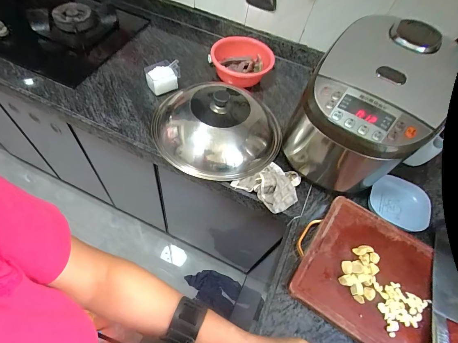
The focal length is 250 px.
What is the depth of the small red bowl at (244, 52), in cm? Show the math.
Edges: (210, 60), (274, 60)
Actual span ~ 20.7 cm
Span in pixels = 274 - 210 = 64 px
Distance from the camera = focal length * actual span / span in pixels = 250 * 20.7 / 64 = 80.9 cm
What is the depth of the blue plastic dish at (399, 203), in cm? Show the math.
Edges: (371, 188), (431, 218)
Actual span ~ 16.9 cm
Span in pixels = sqrt((431 - 371)**2 + (218 - 188)**2) = 67 px
Distance from the camera = focal length * actual span / span in pixels = 250 * 16.9 / 67 = 63.1 cm
